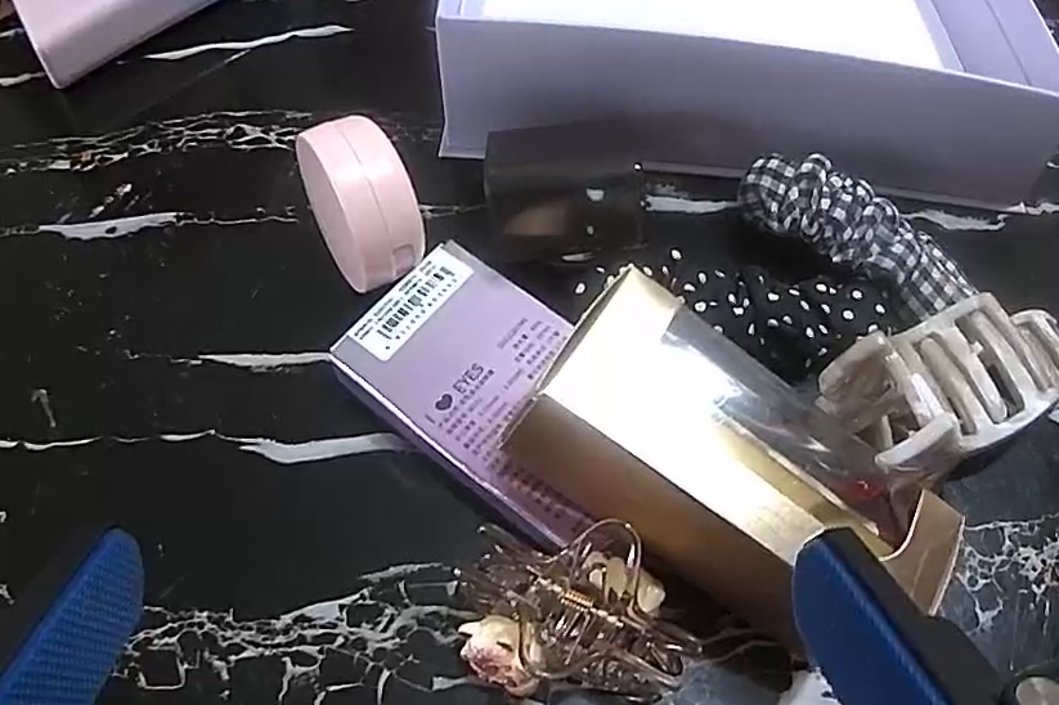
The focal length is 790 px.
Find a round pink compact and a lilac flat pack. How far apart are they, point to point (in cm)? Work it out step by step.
Round pink compact: at (358, 201), depth: about 21.0 cm
Lilac flat pack: at (452, 382), depth: about 20.8 cm
Difference across the image: about 5.5 cm
Depth difference = 21.0 - 20.8 = 0.2 cm
Straight-line distance = sqrt(difference across the image^2 + depth difference^2) = sqrt(5.5^2 + 0.2^2) = 5.5 cm
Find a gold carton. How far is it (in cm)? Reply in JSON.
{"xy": [721, 447], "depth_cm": 14.9}
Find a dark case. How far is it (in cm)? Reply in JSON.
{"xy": [565, 201], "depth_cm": 21.1}
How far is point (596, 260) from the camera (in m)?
0.224
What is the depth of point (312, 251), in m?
0.255
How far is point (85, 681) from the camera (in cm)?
8.7
